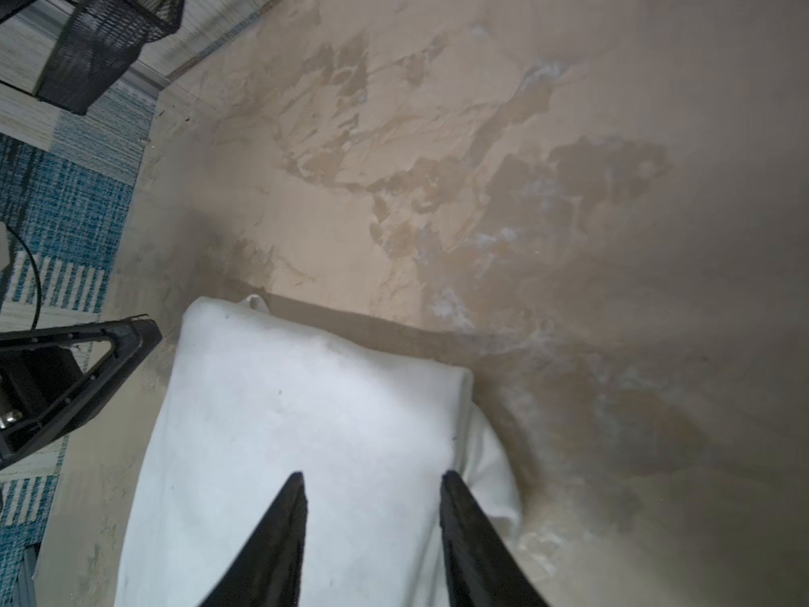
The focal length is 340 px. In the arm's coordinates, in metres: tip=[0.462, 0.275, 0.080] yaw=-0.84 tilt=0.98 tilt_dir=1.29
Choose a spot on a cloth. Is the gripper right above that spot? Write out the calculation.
Cloth: pixel (281, 399)
Spot straight below the gripper: (458, 470)
Offset right in the picture ≈ -0.091 m
Offset up in the picture ≈ 0.029 m
Picture right, in the arm's axes = (cos(yaw), sin(yaw)) = (cos(-0.84), sin(-0.84)) = (0.667, -0.745)
Picture up, in the arm's axes = (-sin(yaw), cos(yaw)) = (0.745, 0.667)
Move = offset right × picture right + offset up × picture up = -0.091 × (0.667, -0.745) + 0.029 × (0.745, 0.667) = (-0.039, 0.087) m
New position = tip + move = (0.462, 0.275) + (-0.039, 0.087) = (0.423, 0.362) m
Distance to move = √((-0.039)² + 0.087²) = 0.095 m
Lined up (within 0.02 m)? 0.095 ≥ 0.02, so no
